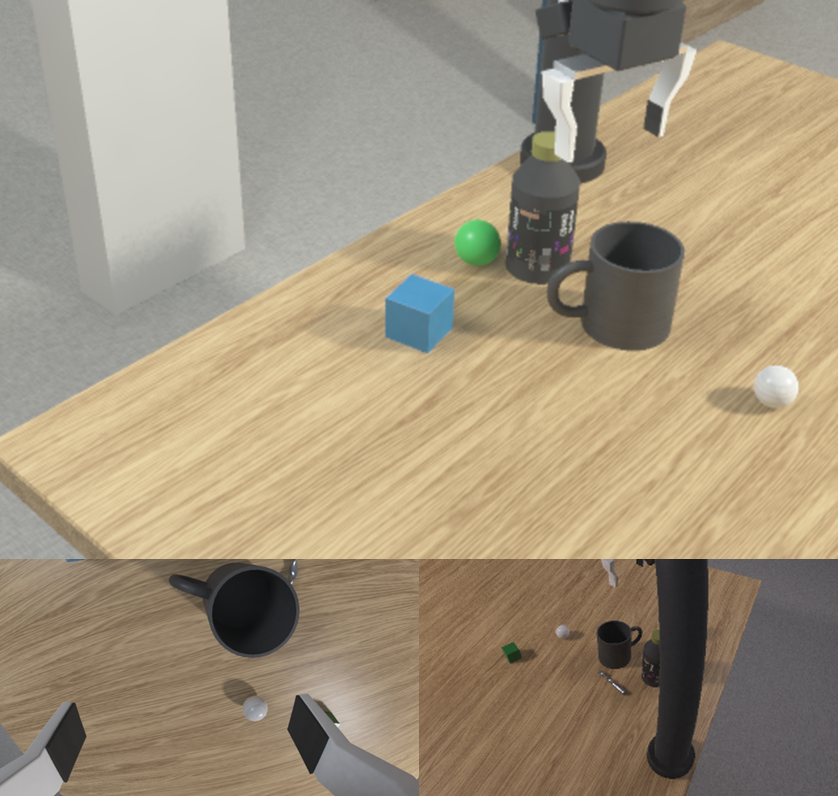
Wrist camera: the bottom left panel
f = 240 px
Q1. What distance is the ball seen at x=255, y=707 from the camera at? Use inches. Roughly is fine. Number only.
A1. 12

Q2. Looking at this photo, what's the depth of the surface at x=403, y=700? Use inches. Roughly is fine. Number only.
A2. 14

Q3. What's the distance from my viewpoint to the mug seen at x=246, y=607? Use inches. Roughly is fine. Number only.
A3. 10

Q4. Which sits closer to the camera, the surface at x=215, y=634 or the surface at x=222, y=610, in this frame?
A4. surface at x=215, y=634

Q5. between the surface at x=136, y=587 and the surface at x=371, y=698 which is further from camera
A5. surface at x=371, y=698

Q6. closest to cam between the surface at x=41, y=609 and the surface at x=112, y=783?
A6. surface at x=41, y=609

Q7. For the log: distance between the mug seen at x=246, y=607 and the surface at x=403, y=700? Use inches. Roughly is fine. Number only.
A7. 15

